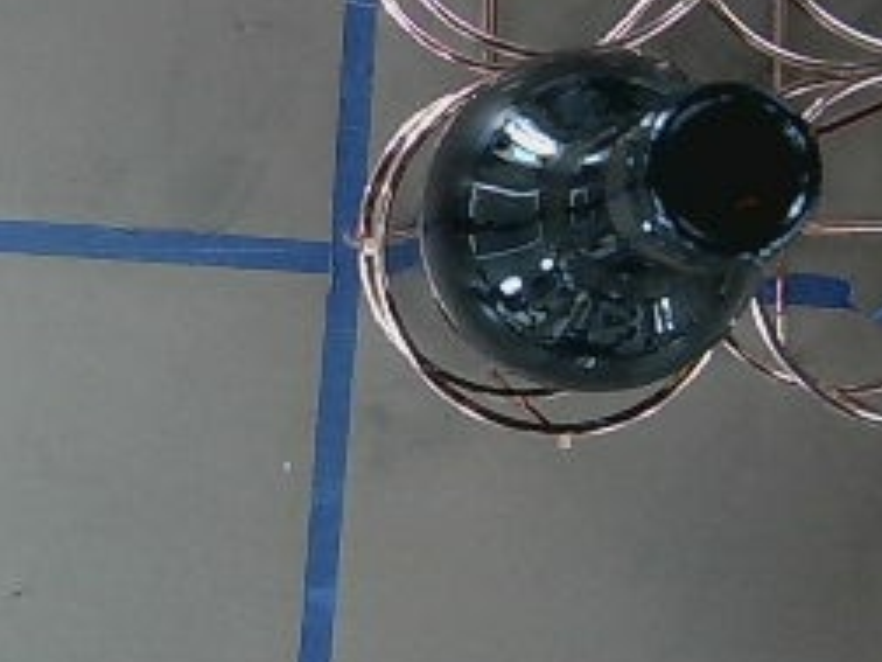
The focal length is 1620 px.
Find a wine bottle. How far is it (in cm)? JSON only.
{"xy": [610, 201], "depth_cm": 26.4}
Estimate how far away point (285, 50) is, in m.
0.49
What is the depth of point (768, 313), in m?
0.49
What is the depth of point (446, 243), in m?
0.34
